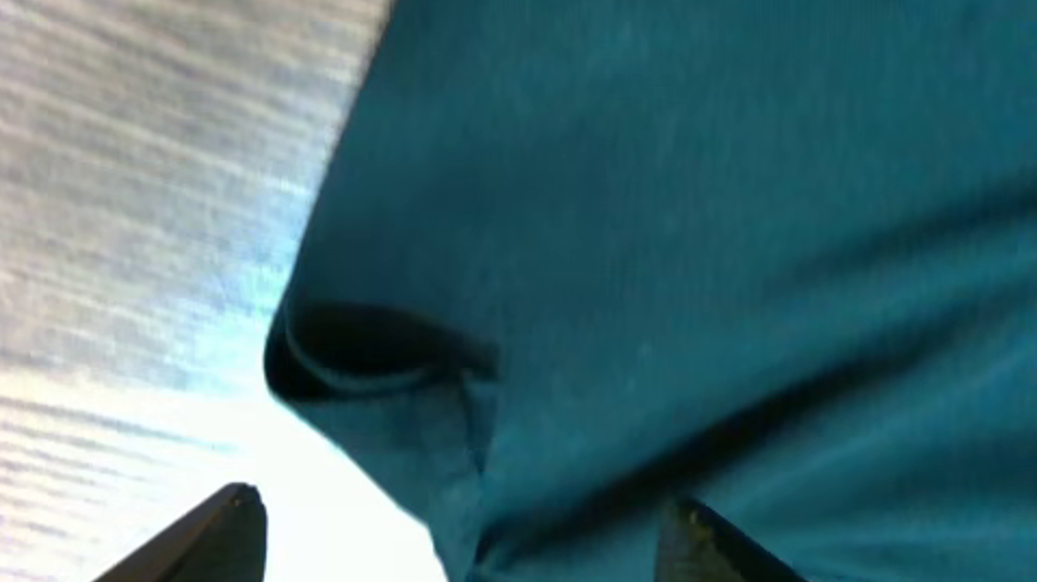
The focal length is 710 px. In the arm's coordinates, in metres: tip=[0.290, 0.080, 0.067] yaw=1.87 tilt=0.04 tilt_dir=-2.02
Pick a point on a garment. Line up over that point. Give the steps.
Garment: pixel (726, 262)
Spot straight below the gripper: (471, 281)
Offset right in the image ≈ 0.059 m
Offset up in the image ≈ 0.006 m
Image right, in the arm's axes = (cos(yaw), sin(yaw)) = (cos(1.87), sin(1.87)) = (-0.295, 0.956)
Image up, in the arm's axes = (-sin(yaw), cos(yaw)) = (-0.956, -0.295)
Move = offset right × image right + offset up × image up = 0.059 × (-0.295, 0.956) + 0.006 × (-0.956, -0.295) = (-0.023, 0.055) m
Target = tip + move = (0.290, 0.080) + (-0.023, 0.055) = (0.267, 0.135) m
Length of the move = √((-0.023)² + 0.055²) = 0.060 m
Lined up before moving (within 0.02 m)? 0.060 ≥ 0.02, so no
